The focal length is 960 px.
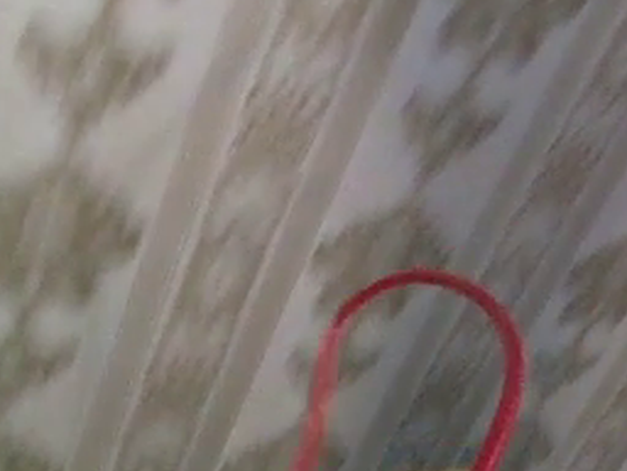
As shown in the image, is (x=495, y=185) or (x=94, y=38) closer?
(x=94, y=38)

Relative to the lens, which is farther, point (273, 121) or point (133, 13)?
point (273, 121)

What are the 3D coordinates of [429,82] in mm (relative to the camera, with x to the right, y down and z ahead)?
(45, -59, 363)

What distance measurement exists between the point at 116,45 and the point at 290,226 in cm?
10.8

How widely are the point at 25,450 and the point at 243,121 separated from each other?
17.7 centimetres

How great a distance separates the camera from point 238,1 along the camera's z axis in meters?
0.317

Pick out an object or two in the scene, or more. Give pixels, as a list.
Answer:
- red cable (513, 361)

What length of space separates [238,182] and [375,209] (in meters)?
0.063

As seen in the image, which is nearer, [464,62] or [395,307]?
[464,62]

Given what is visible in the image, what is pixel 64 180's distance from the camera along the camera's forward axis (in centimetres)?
34.2

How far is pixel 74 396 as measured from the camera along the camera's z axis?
1.348ft

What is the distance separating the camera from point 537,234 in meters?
0.440

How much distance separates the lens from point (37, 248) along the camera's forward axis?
358mm

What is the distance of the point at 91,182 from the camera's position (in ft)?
1.136

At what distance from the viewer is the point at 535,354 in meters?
0.499

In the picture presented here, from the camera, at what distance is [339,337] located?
43.3cm

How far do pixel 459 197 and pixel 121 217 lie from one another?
0.464 ft

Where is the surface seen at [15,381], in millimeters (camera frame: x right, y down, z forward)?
(-116, 57, 396)
